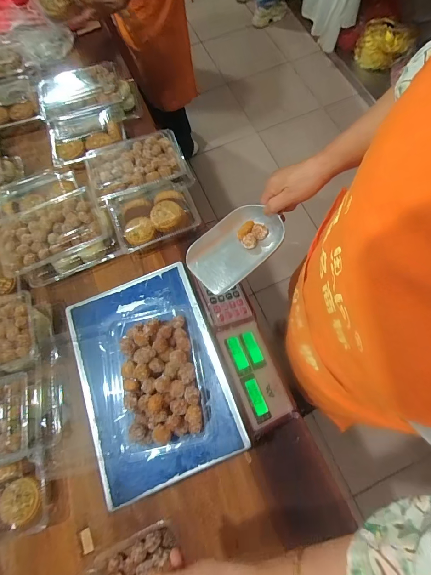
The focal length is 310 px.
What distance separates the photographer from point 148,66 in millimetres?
986

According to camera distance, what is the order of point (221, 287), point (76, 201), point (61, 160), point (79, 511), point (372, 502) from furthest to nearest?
point (372, 502)
point (61, 160)
point (76, 201)
point (79, 511)
point (221, 287)

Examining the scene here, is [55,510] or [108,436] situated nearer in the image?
[108,436]

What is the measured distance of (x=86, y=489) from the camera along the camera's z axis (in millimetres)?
576

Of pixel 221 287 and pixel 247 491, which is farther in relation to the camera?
pixel 247 491

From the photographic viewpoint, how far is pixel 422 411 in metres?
0.17

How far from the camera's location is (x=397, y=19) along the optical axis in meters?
1.36

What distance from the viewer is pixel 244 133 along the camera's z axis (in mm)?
1552

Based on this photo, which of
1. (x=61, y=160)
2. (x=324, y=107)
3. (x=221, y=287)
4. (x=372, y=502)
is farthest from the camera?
(x=324, y=107)

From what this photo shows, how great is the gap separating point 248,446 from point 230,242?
31.6 centimetres

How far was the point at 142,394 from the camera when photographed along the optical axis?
1.626 feet

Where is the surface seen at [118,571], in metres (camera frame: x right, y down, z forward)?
(-0.150, 0.441, 0.523)

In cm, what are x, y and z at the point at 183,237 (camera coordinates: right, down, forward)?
(-7.3, -12.0, 71.8)

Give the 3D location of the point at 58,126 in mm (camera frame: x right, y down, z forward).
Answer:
(-377, -392, 737)

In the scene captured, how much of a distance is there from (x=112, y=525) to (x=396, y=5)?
2.17m

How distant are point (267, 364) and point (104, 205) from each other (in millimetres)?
476

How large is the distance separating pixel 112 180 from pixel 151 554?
67.6cm

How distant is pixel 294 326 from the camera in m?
0.51

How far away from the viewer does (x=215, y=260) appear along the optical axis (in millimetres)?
486

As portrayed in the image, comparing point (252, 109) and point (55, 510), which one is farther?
point (252, 109)

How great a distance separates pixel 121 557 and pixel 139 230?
57.5 cm

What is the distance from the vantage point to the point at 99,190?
0.66 metres

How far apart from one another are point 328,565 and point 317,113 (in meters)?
1.77
